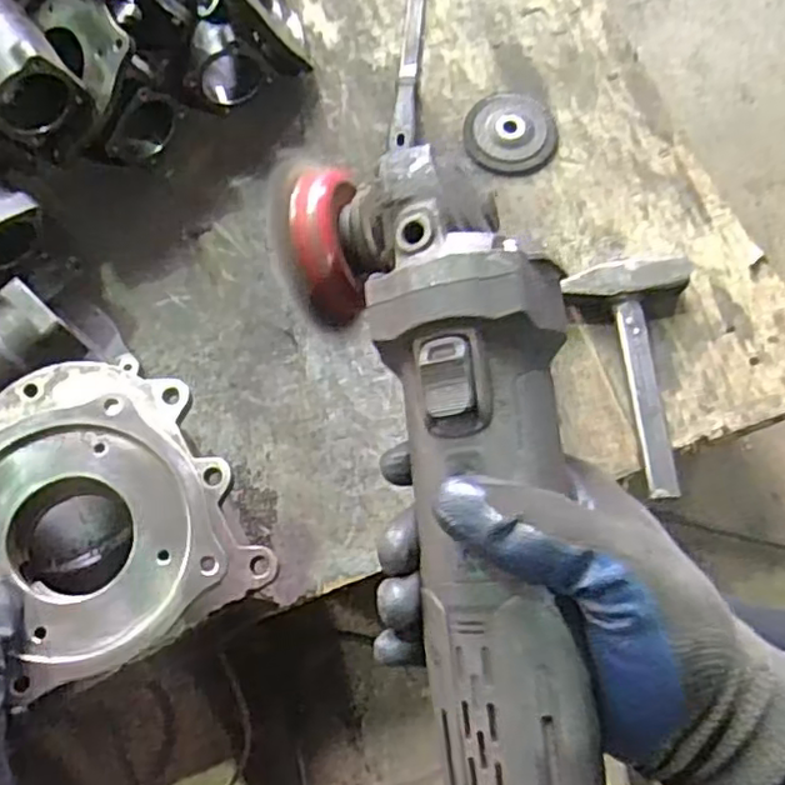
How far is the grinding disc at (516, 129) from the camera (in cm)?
78.3
